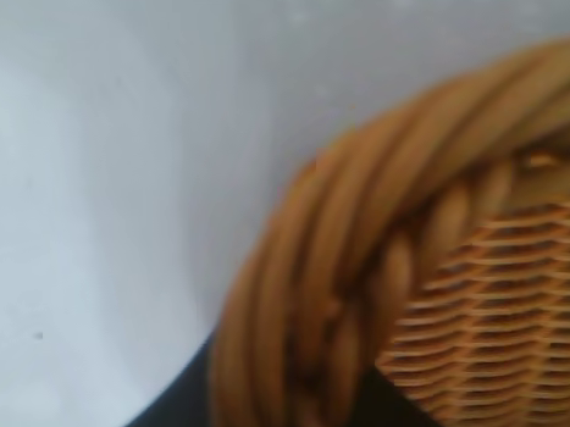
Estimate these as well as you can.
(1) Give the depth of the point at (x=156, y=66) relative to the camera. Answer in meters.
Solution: approx. 0.160 m
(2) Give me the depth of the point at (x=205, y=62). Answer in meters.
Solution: approx. 0.162 m
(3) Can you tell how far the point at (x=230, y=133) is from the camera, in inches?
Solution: approx. 6.7 in
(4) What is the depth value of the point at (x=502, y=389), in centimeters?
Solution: approx. 19.2 cm
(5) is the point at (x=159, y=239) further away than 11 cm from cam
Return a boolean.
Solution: true
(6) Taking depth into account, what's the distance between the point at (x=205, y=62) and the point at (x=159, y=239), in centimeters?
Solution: approx. 5.1 cm
